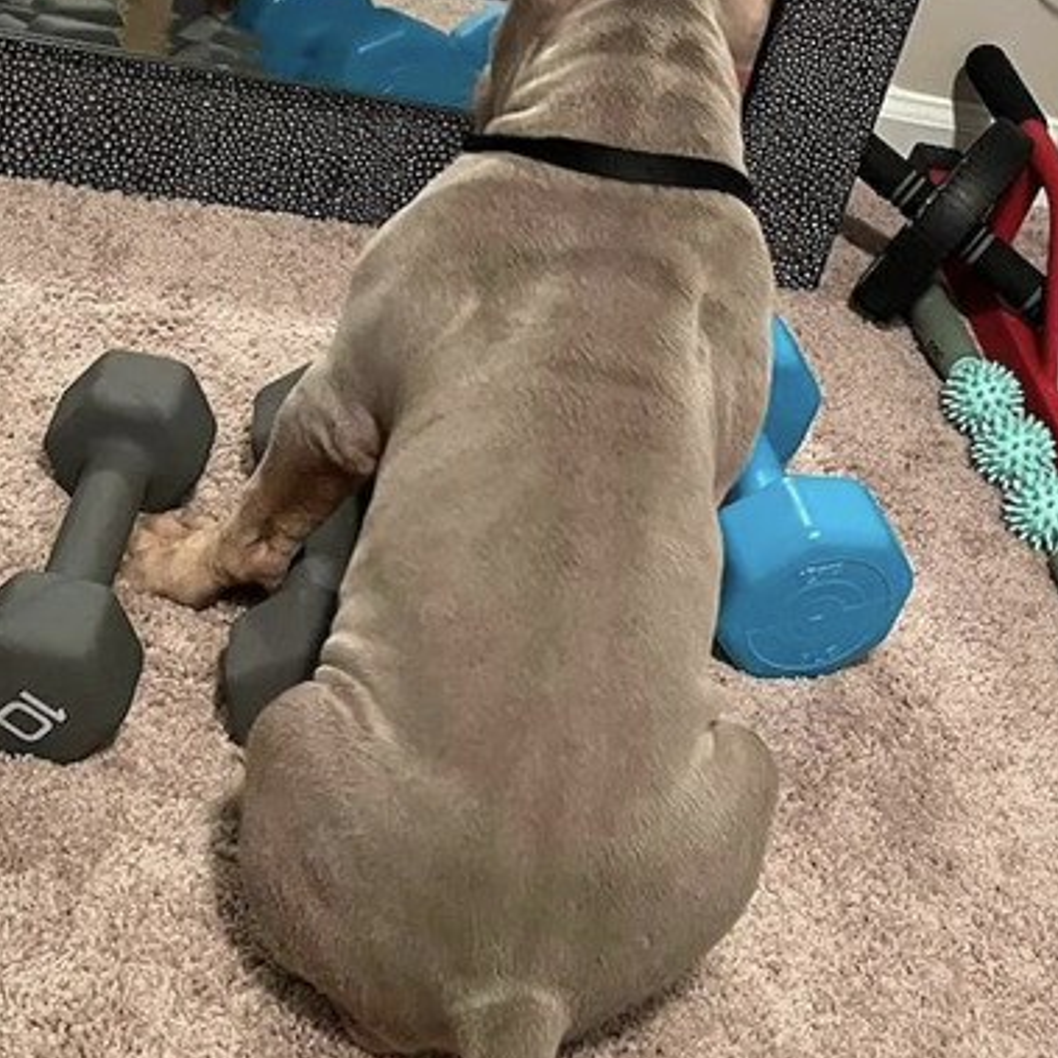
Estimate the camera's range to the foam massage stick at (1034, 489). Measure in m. 1.771 m.
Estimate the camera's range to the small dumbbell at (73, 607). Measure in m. 1.385 m.
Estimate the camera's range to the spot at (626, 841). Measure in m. 1.252 m.
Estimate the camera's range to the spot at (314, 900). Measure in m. 1.265 m.
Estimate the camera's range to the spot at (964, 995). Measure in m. 1.445 m.
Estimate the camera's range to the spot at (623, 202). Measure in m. 1.419 m.
